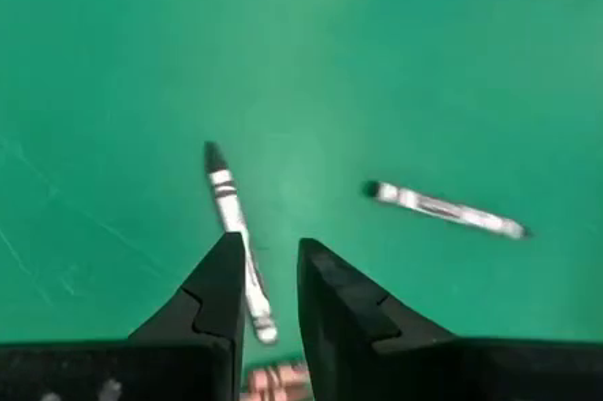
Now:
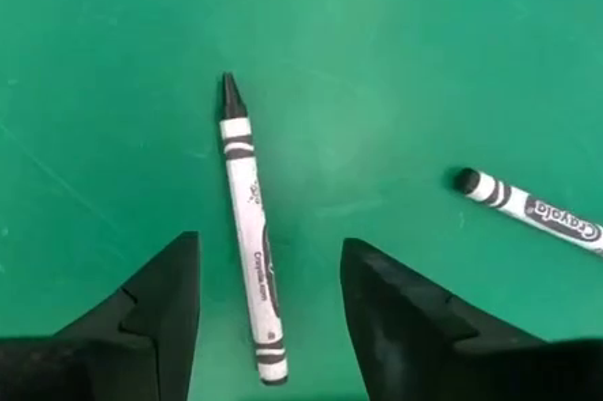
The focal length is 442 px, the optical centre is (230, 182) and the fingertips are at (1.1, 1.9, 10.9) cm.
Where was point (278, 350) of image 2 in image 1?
[270, 321]
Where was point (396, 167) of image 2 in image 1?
[328, 186]
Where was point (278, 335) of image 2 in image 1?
[268, 311]
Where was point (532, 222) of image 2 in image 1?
[422, 210]
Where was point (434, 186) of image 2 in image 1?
[355, 195]
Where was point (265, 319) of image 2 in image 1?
[257, 299]
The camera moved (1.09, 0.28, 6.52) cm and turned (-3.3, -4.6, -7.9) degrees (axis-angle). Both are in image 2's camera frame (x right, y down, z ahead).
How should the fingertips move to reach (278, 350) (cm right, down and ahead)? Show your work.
Same point in image 1: (270, 321)
Lens distortion: small
Without the rotation = (270, 321) rotated by (3.3, 4.6, 7.9) degrees = (287, 301)
Shift in y = 301 - 350 = -49 px
Pixels from centre = 301 - 182 = 119 px
Depth = (focal length × move down - pixels from centre × move ahead) / shift = (442 × 0.28 - 119 × 6.52) / (-49) = (123.76 - 775.88) / (-49) = -652.12 / (-49) = 13.3 cm
Right of the camera = (x - centre x) × depth / focal length = (278 - 230) × 13.3 / 442 = 1.4 cm
Down from the camera = (y - centre y) × depth / focal length = (350 - 182) × 13.3 / 442 = 5.1 cm
Offset = (right, down, depth) - fingertips = (1.4, 5.1, 13.3) - (1.1, 1.9, 10.9) = (0.3, 3.2, 2.4) cm
Would the fingertips close on that exact spot? no
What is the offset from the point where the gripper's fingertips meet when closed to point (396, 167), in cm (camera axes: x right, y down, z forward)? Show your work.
Same point in image 1: (328, 186)
Lens distortion: small
Without the rotation = (328, 186) rotated by (3.3, 4.6, 7.9) degrees = (366, 177)
Shift in x = 366 - 396 = -30 px
Pixels from centre = 366 - 230 = 136 px
Depth = (focal length × move right - pixels from centre × move ahead) / shift = (442 × 1.09 - 136 × 6.52) / (-30) = (481.78 - 886.72) / (-30) = -404.94 / (-30) = 13.5 cm
Right of the camera = (x - centre x) × depth / focal length = (396 - 230) × 13.5 / 442 = 5.1 cm
Down from the camera = (y - centre y) × depth / focal length = (167 - 182) × 13.5 / 442 = -0.5 cm
Offset = (right, down, depth) - fingertips = (5.1, -0.5, 13.5) - (1.1, 1.9, 10.9) = (4.0, -2.4, 2.6) cm
Would the fingertips close on that exact spot? no
